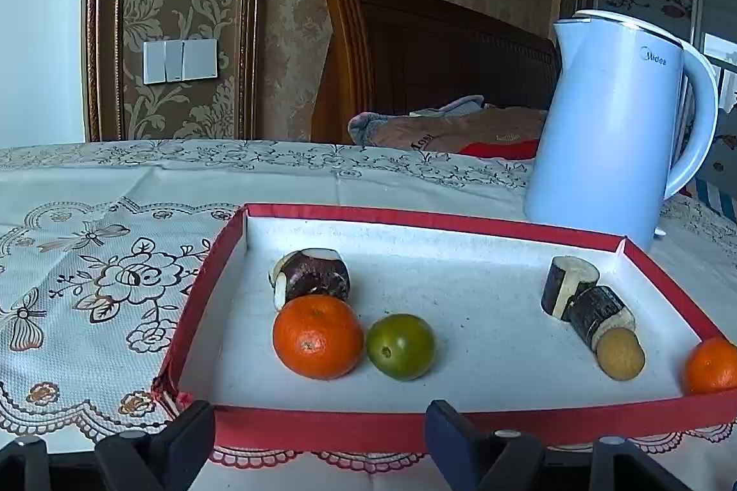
If the pale blue kettle gets towed away from the middle of the image, which side goes first, right or left?
right
To grab the orange at (319, 338) from the side while staying clear of the pale blue kettle, approach from its right or left side, camera's view?
left
When shrinking the frame from the left edge only, which survives the crop longest, the green citrus fruit at (399, 347) or the brown round fruit at (621, 353)?
the brown round fruit
From the camera's spot, on which side of the green citrus fruit at (399, 347) should I tell someone to look for the brown round fruit at (621, 353), left or right?
right
If the camera faces along -z, as in OpenGL, which would have the smaller z coordinate, the orange at (319, 338) or the pale blue kettle?
the pale blue kettle
